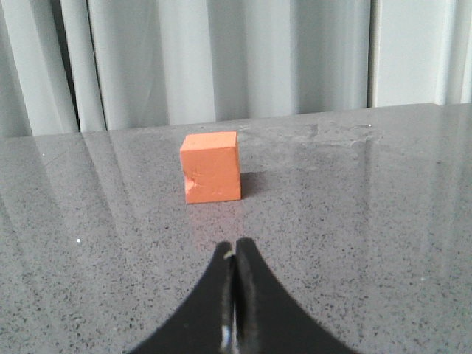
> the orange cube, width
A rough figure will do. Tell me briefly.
To fit around the orange cube, the fingers should spread 6 cm.
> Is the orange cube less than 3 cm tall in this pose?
Nope
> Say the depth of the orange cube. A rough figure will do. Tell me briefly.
The range from the camera to the orange cube is 38 cm.
